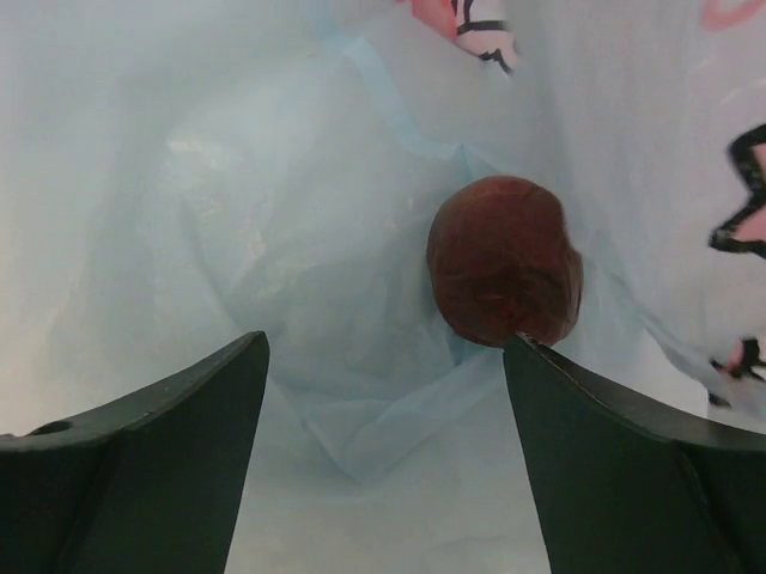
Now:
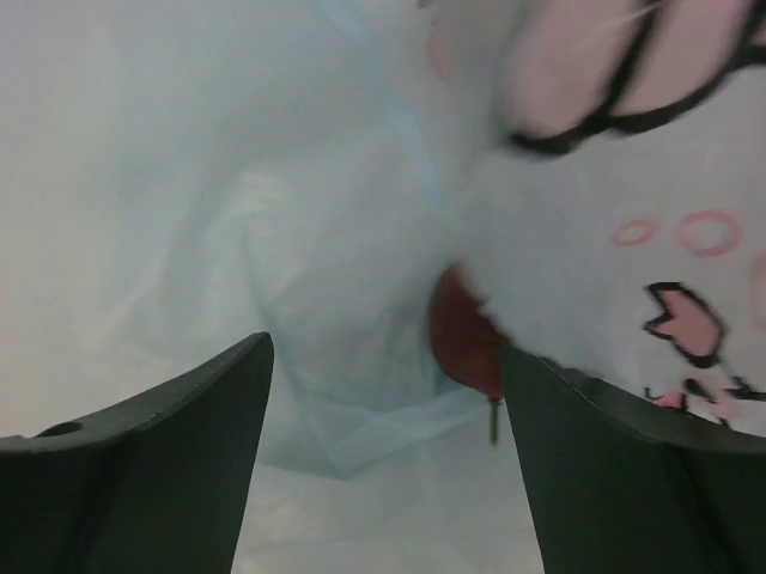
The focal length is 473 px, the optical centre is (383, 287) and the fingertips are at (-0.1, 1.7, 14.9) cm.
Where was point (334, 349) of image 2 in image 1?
[324, 328]
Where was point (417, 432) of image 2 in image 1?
[438, 413]
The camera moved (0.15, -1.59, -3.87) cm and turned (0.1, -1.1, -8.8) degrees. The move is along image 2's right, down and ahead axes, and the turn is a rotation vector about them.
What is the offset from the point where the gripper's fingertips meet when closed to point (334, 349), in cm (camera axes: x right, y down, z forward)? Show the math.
Match in image 1: (324, 328)
Lens distortion: small
Without the rotation = (324, 328) rotated by (-0.1, 1.1, 8.8) degrees = (328, 320)
Parallax in y = 320 − 349 = -29 px
Pixels from centre = 320 − 287 = 33 px
Depth = (focal length × move down − pixels from centre × move ahead) ÷ parallax = (473 × (-1.59) − 33 × (-3.87)) ÷ (-29) = (-752.07 − (-127.71)) ÷ (-29) = -624.36 ÷ (-29) = 21.5 cm
Right of the camera = (x − centre x) × depth ÷ focal length = (334 − 383) × 21.5 ÷ 473 = -2.2 cm
Down from the camera = (y − centre y) × depth ÷ focal length = (349 − 287) × 21.5 ÷ 473 = 2.8 cm
Offset = (right, down, depth) − fingertips = (-2.2, 2.8, 21.5) − (-0.1, 1.7, 14.9) = (-2.1, 1.1, 6.6) cm
Between the fingers? no
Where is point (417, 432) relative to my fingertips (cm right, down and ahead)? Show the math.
Match in image 1: (438, 413)
Lens distortion: small, but there's too little parallax to triangulate reliably
Depth by eye ≈ 22.1 cm
Right of the camera = (x − centre x) × depth ÷ focal length = (417 − 383) × 22.1 ÷ 473 = 1.6 cm
Down from the camera = (y − centre y) × depth ÷ focal length = (432 − 287) × 22.1 ÷ 473 = 6.8 cm
Offset = (right, down, depth) − fingertips = (1.6, 6.8, 22.1) − (-0.1, 1.7, 14.9) = (1.7, 5.1, 7.2) cm
Between the fingers? no
